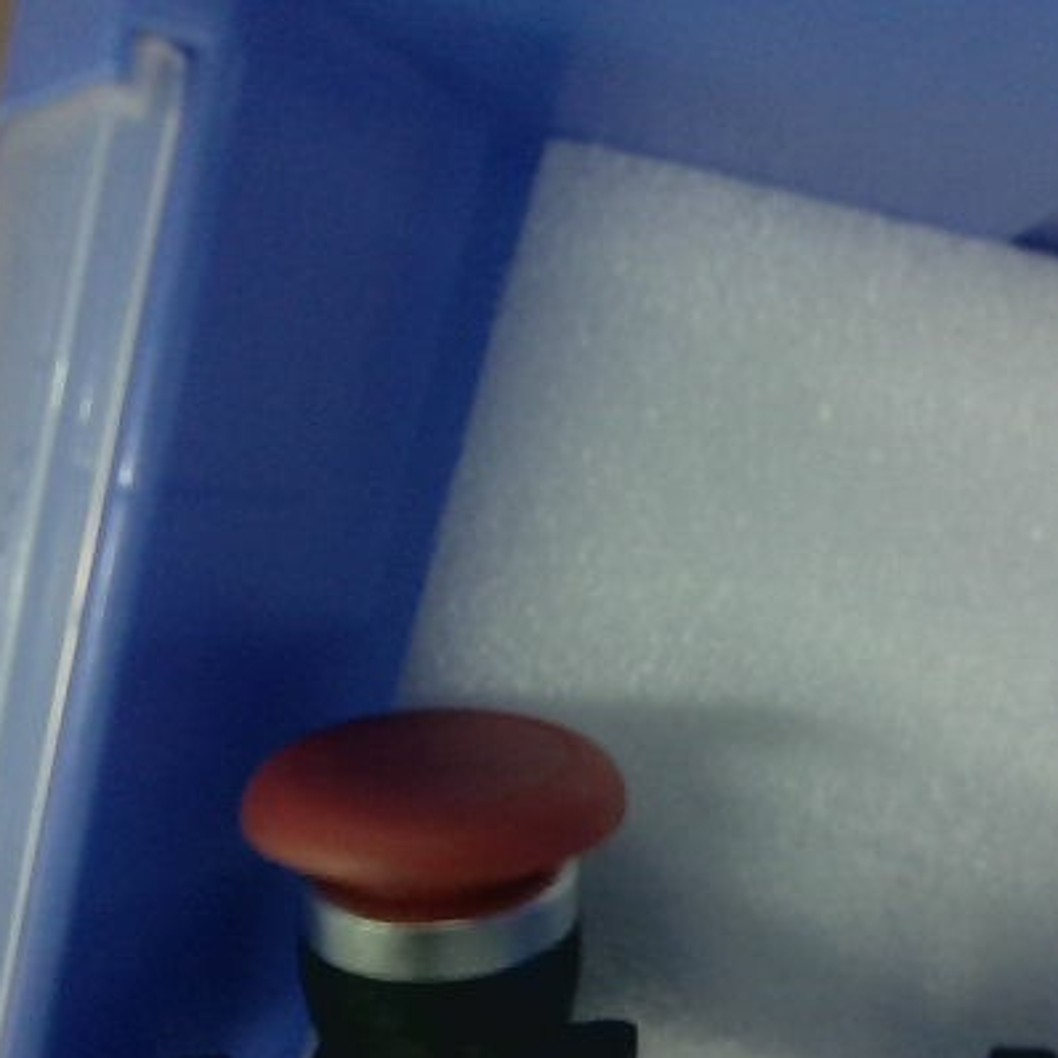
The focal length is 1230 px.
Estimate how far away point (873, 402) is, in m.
0.139
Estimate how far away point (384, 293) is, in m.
0.129
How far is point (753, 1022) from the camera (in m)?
0.155
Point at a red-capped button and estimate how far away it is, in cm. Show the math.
Location: (429, 812)
Endpoints: (243, 816), (620, 816)
Span in pixels = 620 − 243 = 377 px
Actual span ≈ 3.7 cm
Distance from the camera = focal length × actual span ÷ span in pixels = 1230 × 3.7 ÷ 377 = 12.1 cm
